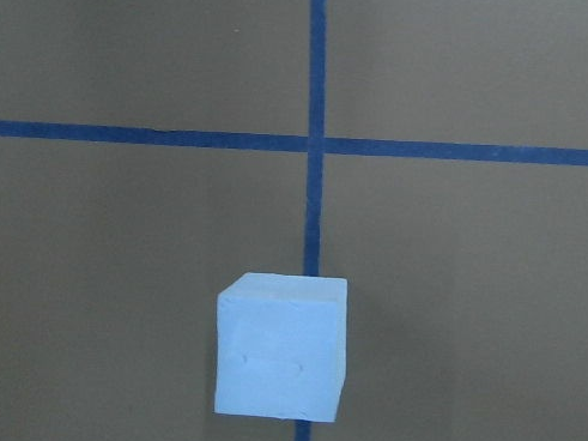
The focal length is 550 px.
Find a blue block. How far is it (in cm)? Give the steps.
Position in the image: (279, 322)
Opposite edges: (218, 345), (345, 348)
Apparent size = sqrt((345 - 218)^2 + (348 - 345)^2) = 127 px
Actual size ≈ 6.3 cm
Distance from the camera = focal length * actual size / apparent size = 550 * 6.3 / 127 = 27.3 cm
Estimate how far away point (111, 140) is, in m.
0.342
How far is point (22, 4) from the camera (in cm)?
34.5
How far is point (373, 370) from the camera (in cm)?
33.4
